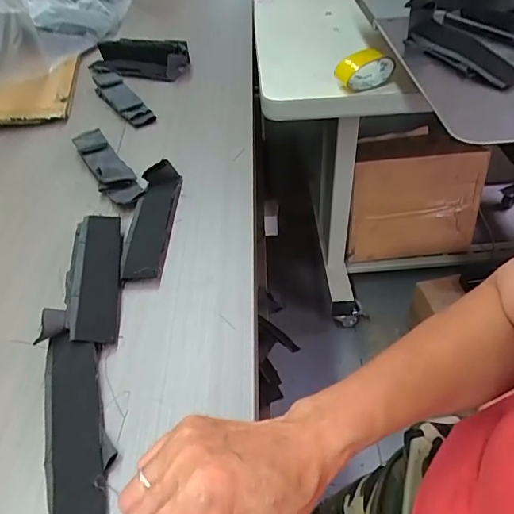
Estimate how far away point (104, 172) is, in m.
0.63
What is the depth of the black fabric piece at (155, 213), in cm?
55.0
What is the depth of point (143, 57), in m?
0.88
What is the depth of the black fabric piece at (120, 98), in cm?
81.4
